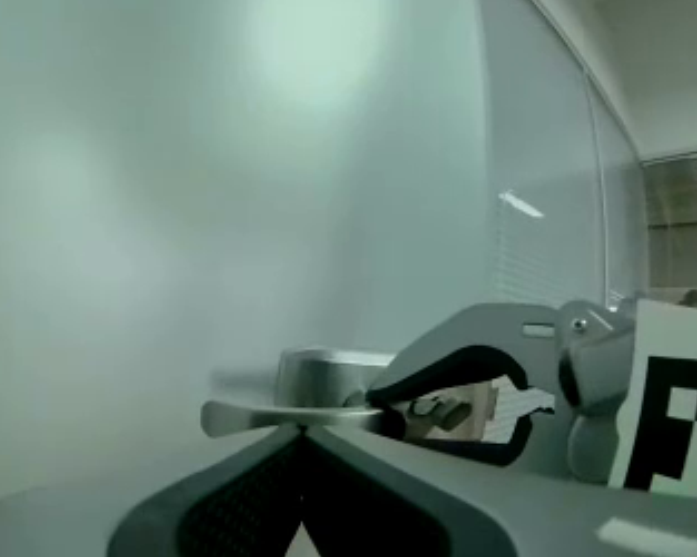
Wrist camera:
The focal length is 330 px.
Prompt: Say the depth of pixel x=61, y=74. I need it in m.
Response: 0.265

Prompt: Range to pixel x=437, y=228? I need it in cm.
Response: 59.3

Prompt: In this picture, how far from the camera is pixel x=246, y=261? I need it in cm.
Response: 40.7

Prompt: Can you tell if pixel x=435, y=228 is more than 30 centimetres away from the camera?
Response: yes

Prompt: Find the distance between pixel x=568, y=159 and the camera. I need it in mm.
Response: 1047

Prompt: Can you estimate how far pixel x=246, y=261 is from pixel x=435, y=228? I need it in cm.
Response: 34.2

